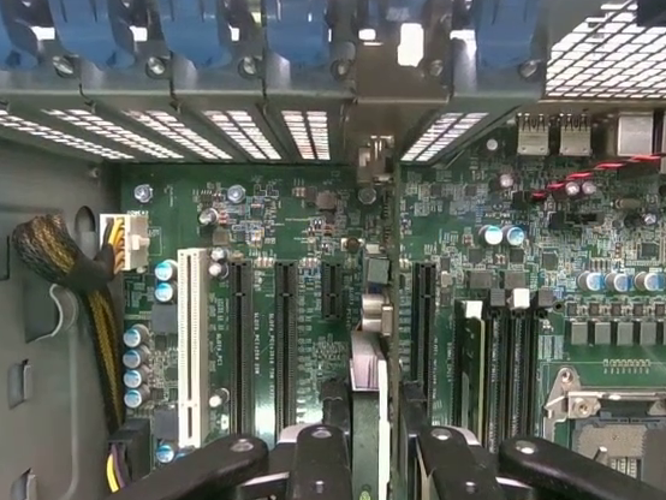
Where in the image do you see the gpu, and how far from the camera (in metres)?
(368, 376), 0.141 metres

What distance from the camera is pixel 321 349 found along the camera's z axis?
0.702ft

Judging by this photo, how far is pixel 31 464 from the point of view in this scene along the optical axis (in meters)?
0.164

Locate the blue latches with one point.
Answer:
[295,17]

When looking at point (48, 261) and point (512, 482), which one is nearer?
point (512, 482)

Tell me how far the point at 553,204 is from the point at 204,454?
0.181 metres

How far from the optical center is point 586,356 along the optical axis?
21.3cm

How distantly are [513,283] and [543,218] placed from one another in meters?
0.033

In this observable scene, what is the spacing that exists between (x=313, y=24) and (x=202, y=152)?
102 millimetres

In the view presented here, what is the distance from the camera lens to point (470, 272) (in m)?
0.209

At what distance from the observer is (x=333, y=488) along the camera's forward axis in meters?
0.081

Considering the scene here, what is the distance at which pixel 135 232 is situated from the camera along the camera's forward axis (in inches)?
7.77

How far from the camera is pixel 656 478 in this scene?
21.4 cm

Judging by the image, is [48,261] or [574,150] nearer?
[48,261]

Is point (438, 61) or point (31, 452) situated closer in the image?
point (438, 61)

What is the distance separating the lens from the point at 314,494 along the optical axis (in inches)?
3.11

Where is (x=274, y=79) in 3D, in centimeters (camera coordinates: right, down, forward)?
(-1.3, -3.7, 10.4)

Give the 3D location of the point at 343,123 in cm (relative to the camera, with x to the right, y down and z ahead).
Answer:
(0.3, -3.5, 12.9)

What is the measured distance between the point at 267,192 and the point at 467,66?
0.125 m
